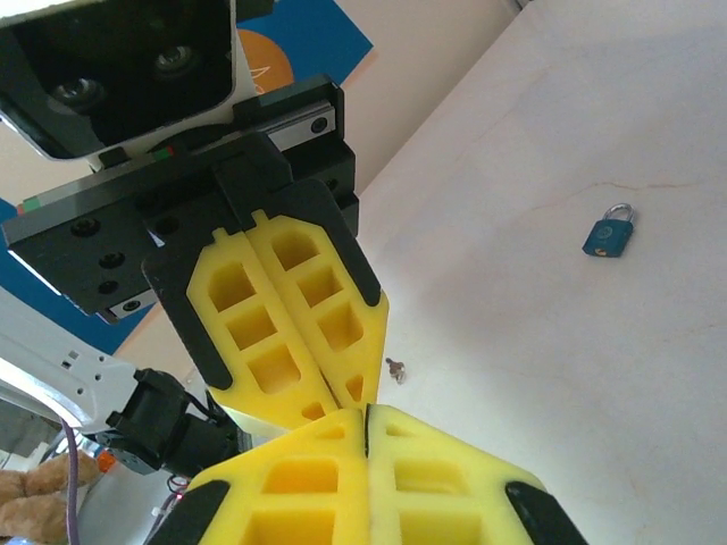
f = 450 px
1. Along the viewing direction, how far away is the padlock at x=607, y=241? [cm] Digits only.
29.8
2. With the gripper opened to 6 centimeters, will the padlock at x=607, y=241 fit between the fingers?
yes
